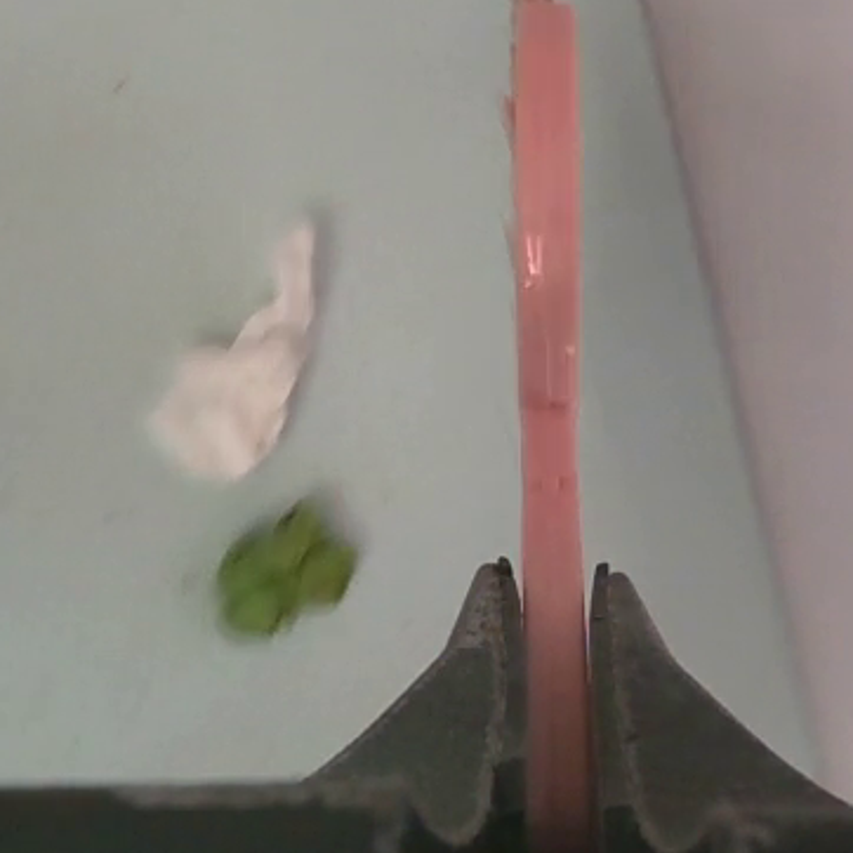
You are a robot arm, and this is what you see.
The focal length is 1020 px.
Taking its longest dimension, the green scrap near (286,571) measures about 0.045 m.
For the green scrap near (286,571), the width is 0.031 m.
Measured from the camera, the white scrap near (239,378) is 0.302 m away.
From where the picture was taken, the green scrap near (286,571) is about 0.309 m away.
